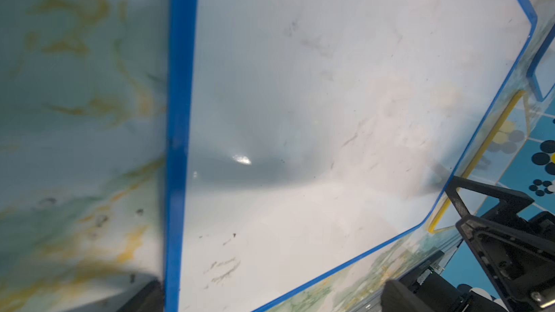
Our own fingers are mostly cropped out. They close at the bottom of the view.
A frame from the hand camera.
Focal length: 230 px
### If we only count the gripper's forward direction, how far is the whiteboard @ column 337, row 79 from the fingertips, in meters? Return JSON.
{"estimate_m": 0.043}

### My fingers vs the whiteboard @ column 337, row 79: how far apart, left to right, in meters? Return JSON. Positive means right.
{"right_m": 0.032}

